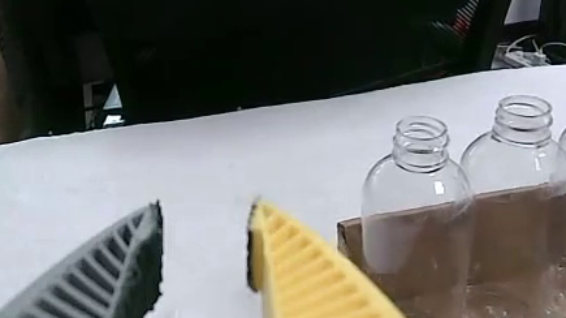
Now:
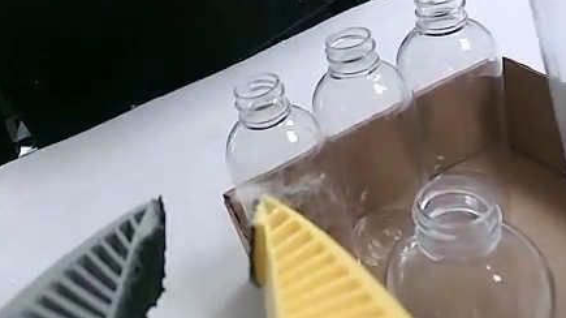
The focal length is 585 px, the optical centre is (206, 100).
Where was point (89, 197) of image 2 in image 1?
[181, 183]
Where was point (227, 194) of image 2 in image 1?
[342, 223]
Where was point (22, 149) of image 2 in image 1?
[109, 117]
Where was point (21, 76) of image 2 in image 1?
[132, 49]
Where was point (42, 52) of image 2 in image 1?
[159, 33]
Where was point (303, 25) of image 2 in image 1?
[420, 75]
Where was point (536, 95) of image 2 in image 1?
out of view
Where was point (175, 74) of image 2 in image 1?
[275, 88]
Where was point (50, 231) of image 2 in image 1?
[139, 204]
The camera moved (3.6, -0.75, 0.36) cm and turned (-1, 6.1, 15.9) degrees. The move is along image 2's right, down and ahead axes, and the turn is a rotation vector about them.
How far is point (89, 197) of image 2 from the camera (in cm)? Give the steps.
Match in image 1: (181, 183)
Lens distortion: small
Corrected for the turn = (181, 183) rotated by (1, -6.1, -15.9) degrees = (142, 186)
Disparity in x = 142 − 89 = 53 px
Pixels from centre = 142 − 206 = -64 px
Depth = (focal length × move right − pixels from centre × move ahead) ÷ disparity = (585 × 3.6 − (-64) × 0.36) ÷ 53 = (2106 − (-23.04)) ÷ 53 = 2129.04 ÷ 53 = 40.2 cm
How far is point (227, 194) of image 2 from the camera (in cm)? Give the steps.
Match in image 1: (342, 223)
Lens distortion: small
Corrected for the turn = (342, 223) rotated by (1, -6.1, -15.9) degrees = (304, 178)
Disparity in x = 304 − 227 = 77 px
Pixels from centre = 304 − 206 = 98 px
Depth = (focal length × move right − pixels from centre × move ahead) ÷ disparity = (585 × 3.6 − 98 × 0.36) ÷ 77 = (2106 − 35.28) ÷ 77 = 2070.72 ÷ 77 = 26.9 cm
